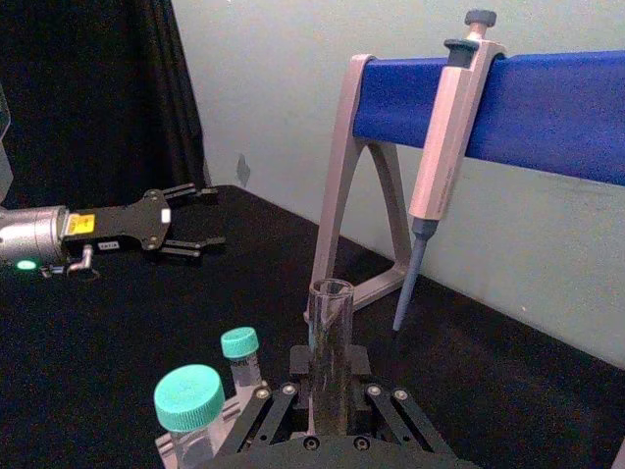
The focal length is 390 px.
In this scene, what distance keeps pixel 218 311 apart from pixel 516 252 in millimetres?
342

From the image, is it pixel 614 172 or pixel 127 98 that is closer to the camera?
pixel 614 172

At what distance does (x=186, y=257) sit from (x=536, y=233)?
342 mm

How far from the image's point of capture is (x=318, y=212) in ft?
2.231

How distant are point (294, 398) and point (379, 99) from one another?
273 mm

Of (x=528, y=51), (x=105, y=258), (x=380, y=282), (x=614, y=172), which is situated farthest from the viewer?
(x=105, y=258)

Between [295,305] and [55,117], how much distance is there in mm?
713

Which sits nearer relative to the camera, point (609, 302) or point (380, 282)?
point (609, 302)

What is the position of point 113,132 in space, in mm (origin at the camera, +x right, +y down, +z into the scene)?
(-467, -238, 897)

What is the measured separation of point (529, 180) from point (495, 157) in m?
0.141

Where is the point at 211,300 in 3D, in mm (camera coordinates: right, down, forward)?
(-128, 84, 490)

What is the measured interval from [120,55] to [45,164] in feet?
0.959

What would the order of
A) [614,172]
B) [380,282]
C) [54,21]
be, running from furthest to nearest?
[54,21] → [380,282] → [614,172]

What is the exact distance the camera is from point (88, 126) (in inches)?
33.85

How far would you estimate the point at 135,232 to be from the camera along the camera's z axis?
0.374 metres

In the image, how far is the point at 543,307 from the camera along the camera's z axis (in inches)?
15.65

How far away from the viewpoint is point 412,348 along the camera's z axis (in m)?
0.392

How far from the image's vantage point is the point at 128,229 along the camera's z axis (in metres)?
0.375

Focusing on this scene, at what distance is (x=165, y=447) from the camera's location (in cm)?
23.1

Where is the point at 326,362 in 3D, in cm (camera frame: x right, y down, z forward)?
(0.5, 4.7, 14.1)

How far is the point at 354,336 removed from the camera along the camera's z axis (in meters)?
0.416

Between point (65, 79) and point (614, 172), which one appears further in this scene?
point (65, 79)

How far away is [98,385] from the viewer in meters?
0.367
